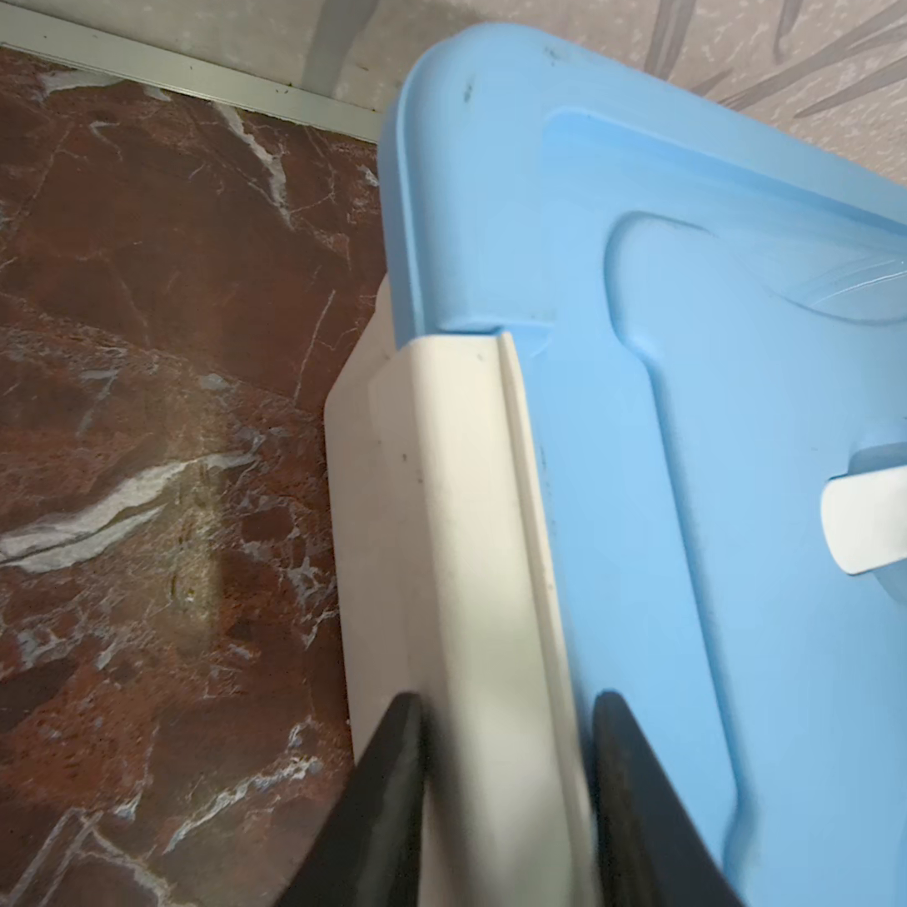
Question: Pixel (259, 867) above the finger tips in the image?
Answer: No.

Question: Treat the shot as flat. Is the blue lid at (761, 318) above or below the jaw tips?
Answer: Above.

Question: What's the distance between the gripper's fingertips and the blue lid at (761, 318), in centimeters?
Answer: 12.0 cm.

